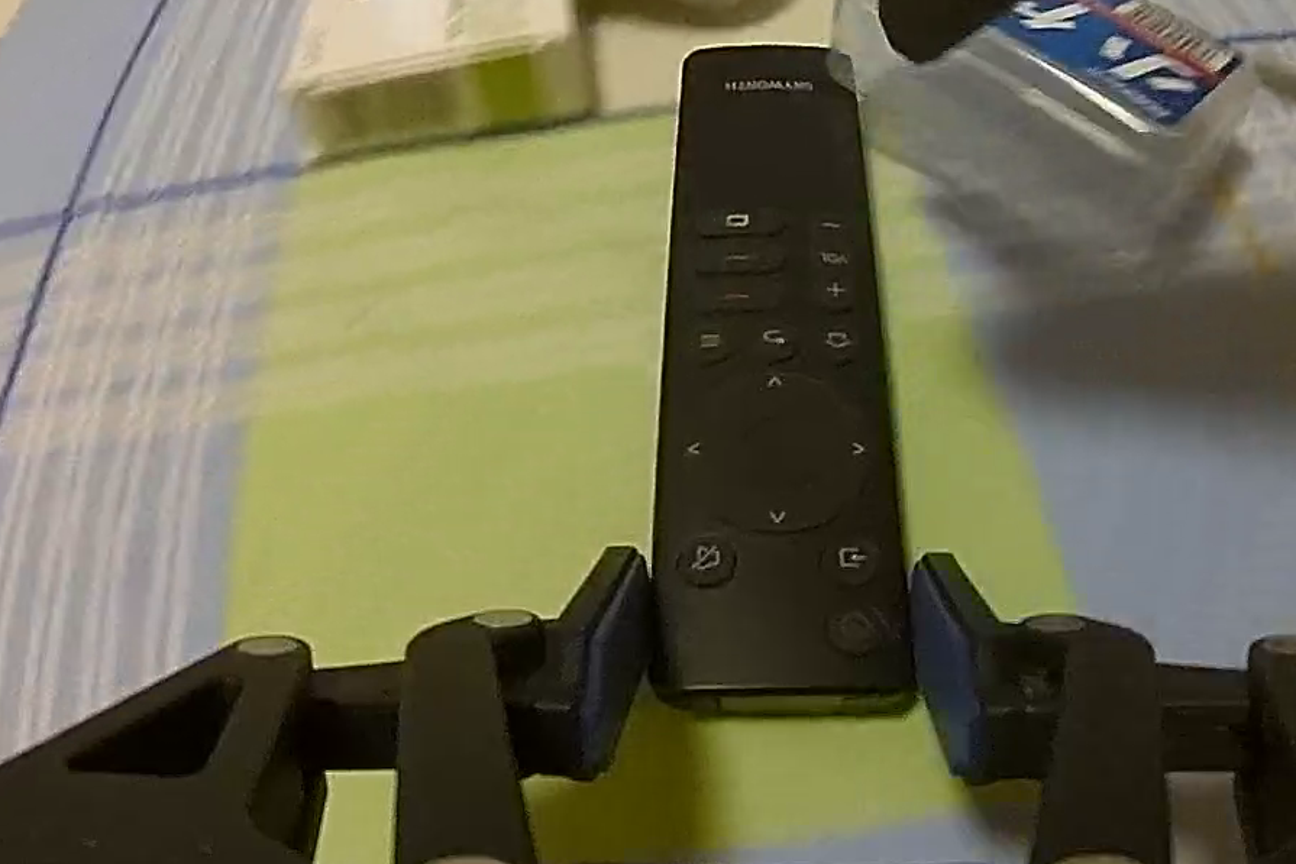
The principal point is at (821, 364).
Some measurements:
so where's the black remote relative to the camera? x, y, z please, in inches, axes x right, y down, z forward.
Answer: (0.0, 1.4, 6.1)
